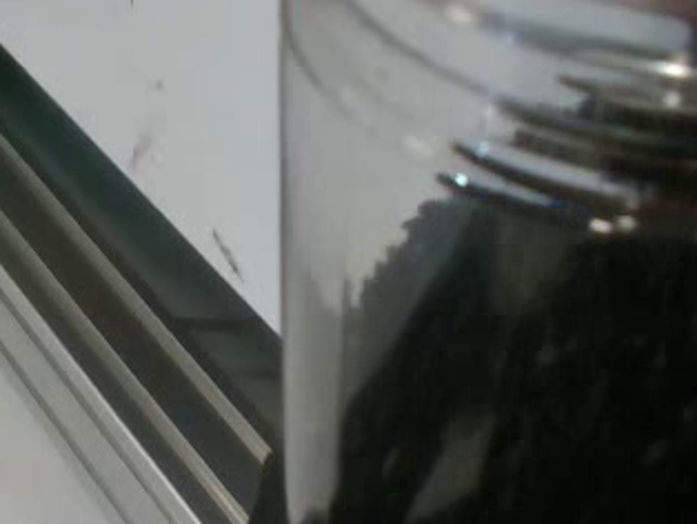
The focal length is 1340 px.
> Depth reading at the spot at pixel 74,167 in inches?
28.3 inches
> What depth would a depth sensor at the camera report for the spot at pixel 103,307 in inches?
23.6 inches
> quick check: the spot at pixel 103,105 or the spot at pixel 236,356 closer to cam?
the spot at pixel 103,105
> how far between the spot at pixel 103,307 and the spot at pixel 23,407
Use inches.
3.2 inches
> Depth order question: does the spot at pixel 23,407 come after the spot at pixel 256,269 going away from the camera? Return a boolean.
true
